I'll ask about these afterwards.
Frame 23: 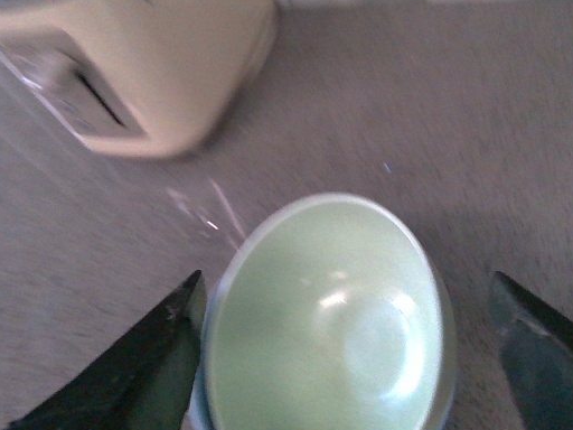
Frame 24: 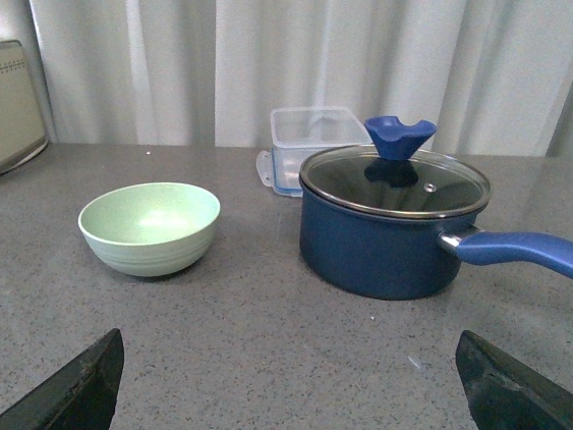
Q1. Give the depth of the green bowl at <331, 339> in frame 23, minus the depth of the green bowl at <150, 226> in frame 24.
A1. -8.0 inches

